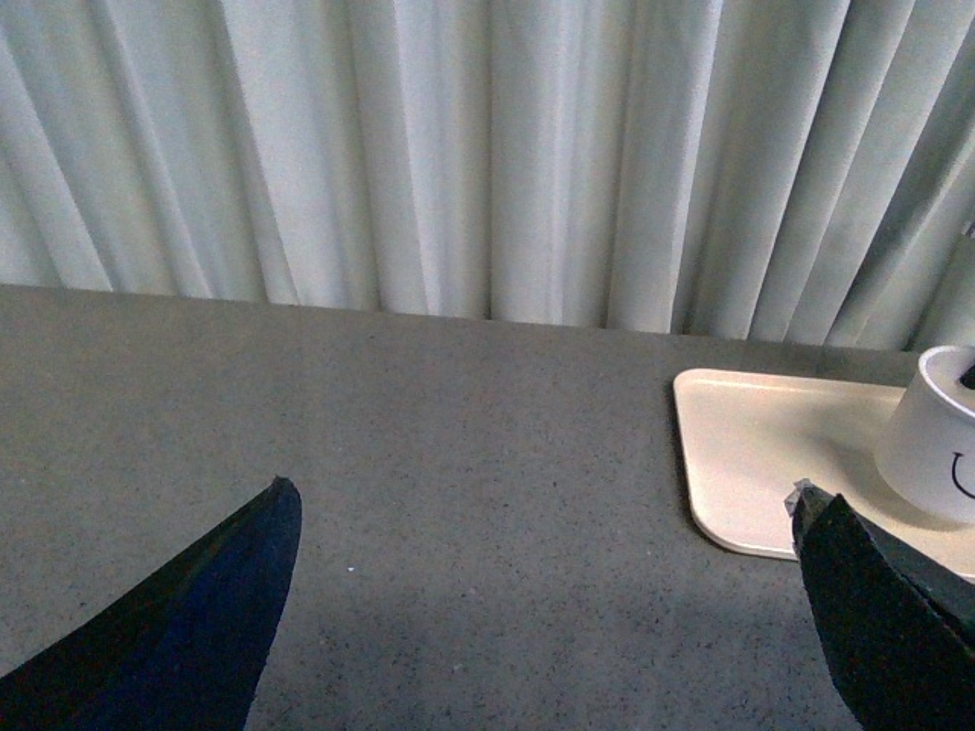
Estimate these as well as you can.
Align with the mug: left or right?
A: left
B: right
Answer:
B
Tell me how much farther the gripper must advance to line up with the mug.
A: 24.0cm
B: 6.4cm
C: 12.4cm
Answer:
A
